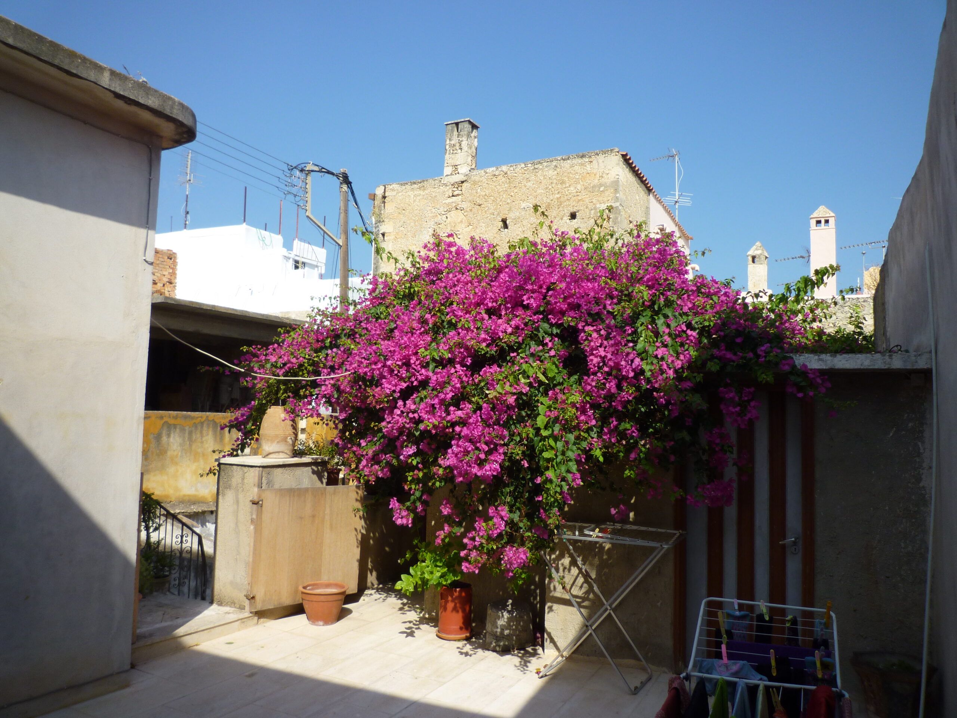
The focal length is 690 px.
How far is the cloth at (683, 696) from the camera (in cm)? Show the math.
Endpoints: (670, 676), (687, 707)
Physical span ≈ 11.9 cm
Span in the image = √((687 - 670)² + (707 - 676)²) = 35 px
Depth = focal length × physical span / span in the image = 690 × 11.9 / 35 = 234.6 cm
